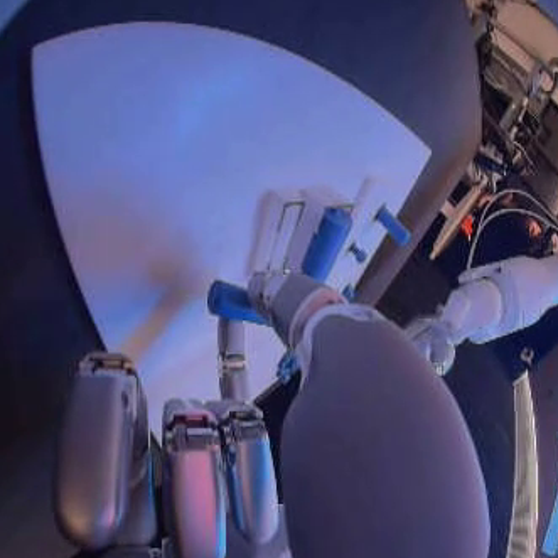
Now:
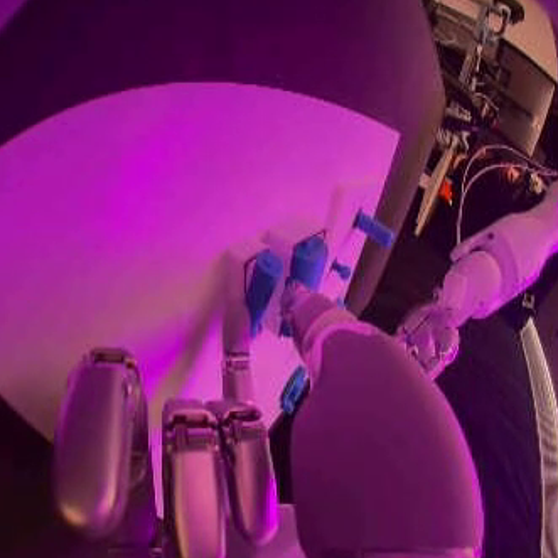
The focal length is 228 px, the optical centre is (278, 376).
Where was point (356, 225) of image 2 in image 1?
[378, 218]
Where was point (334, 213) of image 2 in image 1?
[362, 197]
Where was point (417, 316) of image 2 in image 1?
[418, 325]
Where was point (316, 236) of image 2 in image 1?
[344, 208]
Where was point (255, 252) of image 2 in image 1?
[293, 200]
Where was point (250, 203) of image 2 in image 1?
[297, 159]
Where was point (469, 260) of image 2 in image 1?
[475, 286]
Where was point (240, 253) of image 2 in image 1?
[281, 196]
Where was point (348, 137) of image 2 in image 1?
[385, 136]
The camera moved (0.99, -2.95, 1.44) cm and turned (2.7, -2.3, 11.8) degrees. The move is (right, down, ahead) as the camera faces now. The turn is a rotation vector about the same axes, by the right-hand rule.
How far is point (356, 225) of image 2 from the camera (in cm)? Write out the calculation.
Match in image 1: (378, 218)
Lens distortion: too large to triangulate
Depth by eye: about 21.7 cm
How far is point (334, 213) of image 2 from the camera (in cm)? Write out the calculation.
Match in image 1: (362, 197)
Lens distortion: too large to triangulate
Depth by eye: about 18.3 cm
